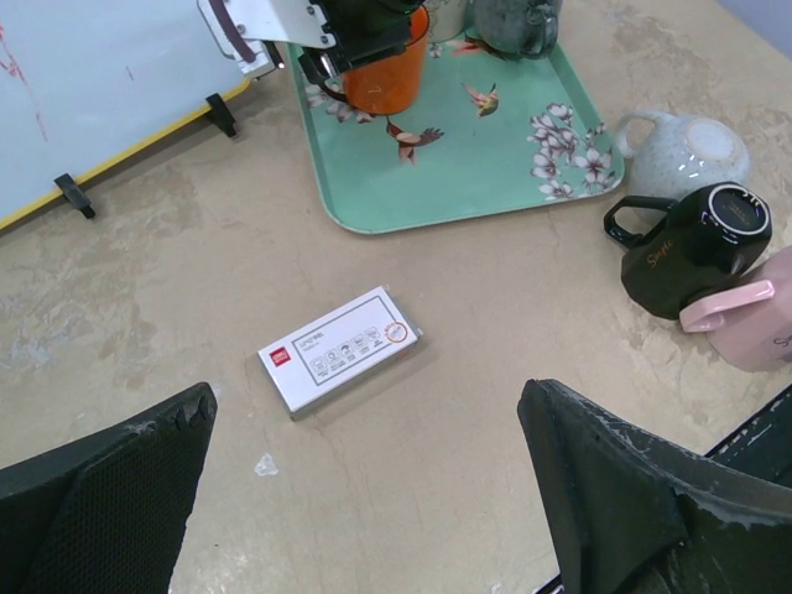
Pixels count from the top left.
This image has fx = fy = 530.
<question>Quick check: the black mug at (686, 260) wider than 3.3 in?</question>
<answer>yes</answer>
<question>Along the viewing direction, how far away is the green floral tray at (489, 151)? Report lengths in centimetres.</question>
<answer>54.6 cm</answer>
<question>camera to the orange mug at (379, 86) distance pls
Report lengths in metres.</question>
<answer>0.518 m</answer>
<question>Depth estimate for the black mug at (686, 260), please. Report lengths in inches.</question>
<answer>16.5 in</answer>
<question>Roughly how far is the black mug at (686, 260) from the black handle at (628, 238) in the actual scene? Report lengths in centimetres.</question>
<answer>8.2 cm</answer>
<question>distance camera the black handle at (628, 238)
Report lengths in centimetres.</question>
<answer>49.5 cm</answer>
